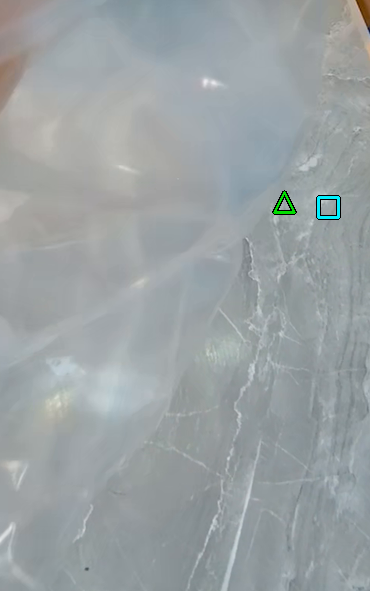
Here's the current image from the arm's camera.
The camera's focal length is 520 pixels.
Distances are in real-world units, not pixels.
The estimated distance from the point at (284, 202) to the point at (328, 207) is 3.8 cm.
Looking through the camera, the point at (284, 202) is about 42.1 cm away.
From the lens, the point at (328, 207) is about 43.1 cm away.
